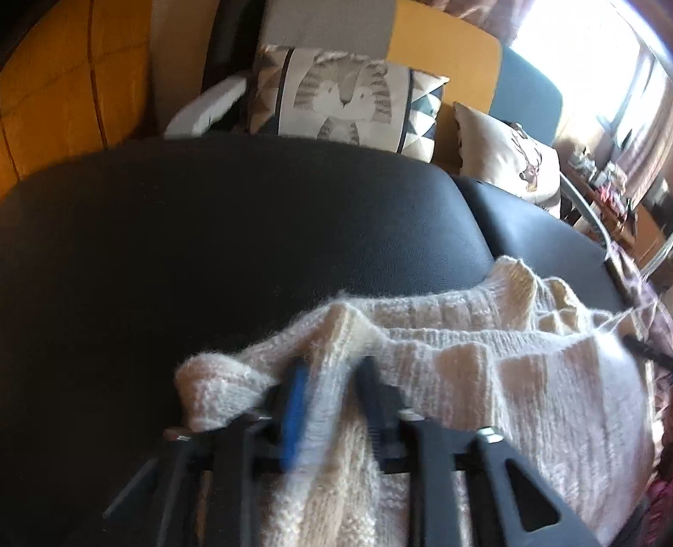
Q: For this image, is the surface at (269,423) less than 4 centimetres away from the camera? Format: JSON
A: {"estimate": false}
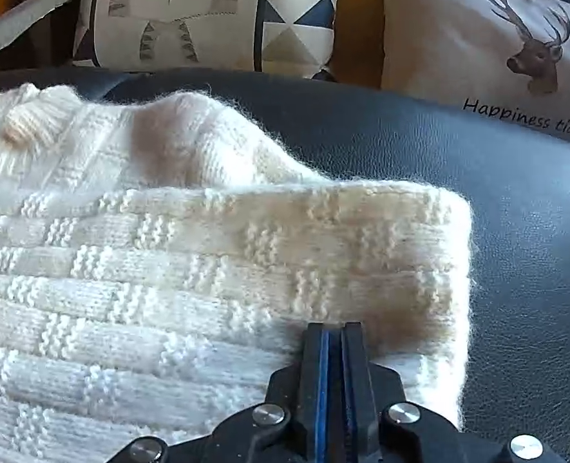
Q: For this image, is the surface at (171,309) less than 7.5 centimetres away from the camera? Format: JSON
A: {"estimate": false}
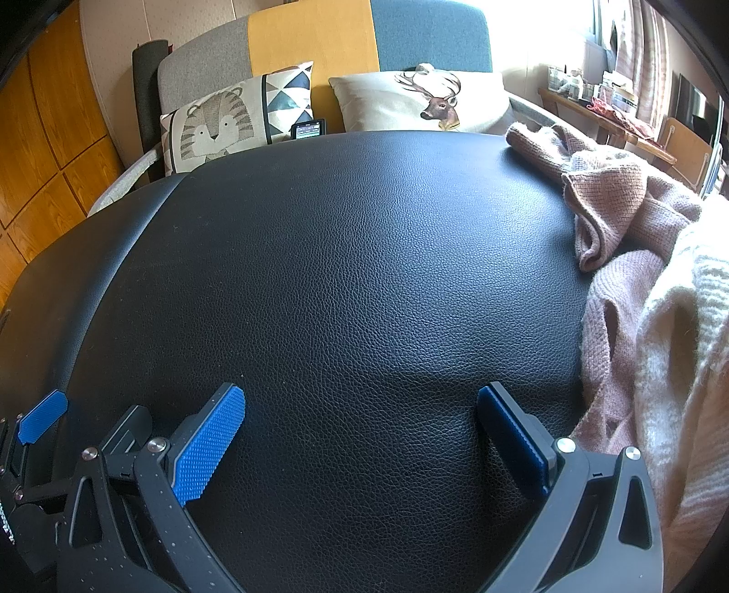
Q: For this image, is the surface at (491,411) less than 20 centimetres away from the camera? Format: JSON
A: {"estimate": true}
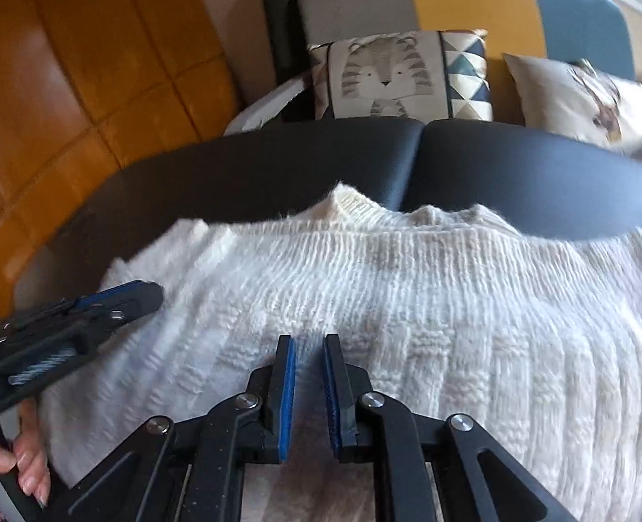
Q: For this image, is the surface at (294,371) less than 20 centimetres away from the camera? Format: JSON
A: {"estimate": true}
